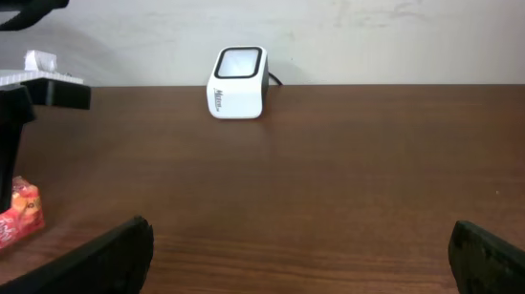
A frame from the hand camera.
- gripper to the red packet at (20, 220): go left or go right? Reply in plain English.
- Left, no doubt.
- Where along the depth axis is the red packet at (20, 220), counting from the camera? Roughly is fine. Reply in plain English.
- The depth is 281 millimetres.
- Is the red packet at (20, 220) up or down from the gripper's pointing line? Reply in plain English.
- It's down in the gripper's frame.
